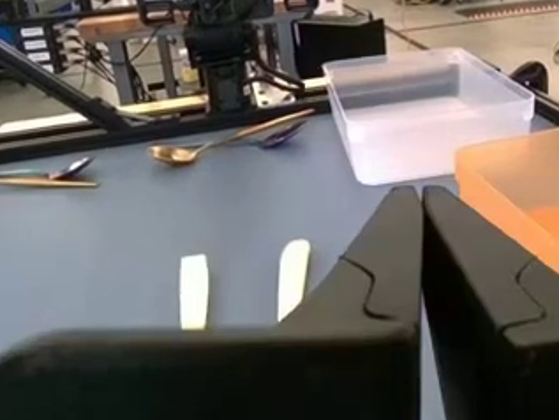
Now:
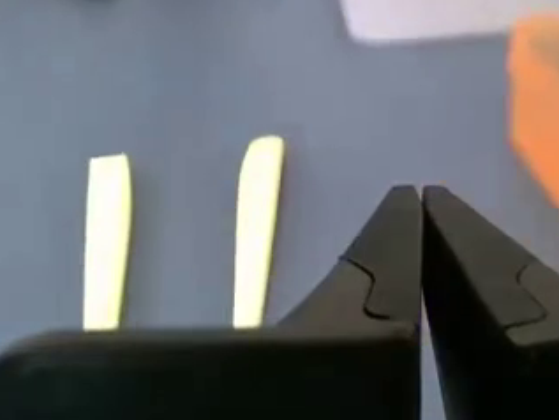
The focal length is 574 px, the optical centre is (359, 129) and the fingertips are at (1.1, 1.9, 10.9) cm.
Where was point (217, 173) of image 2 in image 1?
[264, 266]
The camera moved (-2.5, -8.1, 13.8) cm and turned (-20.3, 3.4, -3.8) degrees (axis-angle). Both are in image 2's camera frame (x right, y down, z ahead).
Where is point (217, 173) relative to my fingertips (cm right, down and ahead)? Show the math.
Match in image 1: (264, 266)
Lens distortion: small
Corrected for the turn = (264, 266) rotated by (20.3, -3.4, 3.8) degrees = (228, 53)
Shift in y = 53 − 173 = -120 px
Pixels from centre = 53 − 129 = -76 px
Depth = (focal length × move down − pixels from centre × move ahead) ÷ shift = (574 × (-8.1) − (-76) × 13.8) ÷ (-120) = (-4649.4 − (-1048.8)) ÷ (-120) = -3600.6 ÷ (-120) = 30.0 cm
Right of the camera = (x − centre x) × depth ÷ focal length = (217 − 359) × 30.0 ÷ 574 = -7.4 cm
Down from the camera = (y − centre y) × depth ÷ focal length = (173 − 129) × 30.0 ÷ 574 = 2.3 cm
Offset = (right, down, depth) − fingertips = (-7.4, 2.3, 30.0) − (1.1, 1.9, 10.9) = (-8.5, 0.4, 19.1) cm
Between the fingers? no
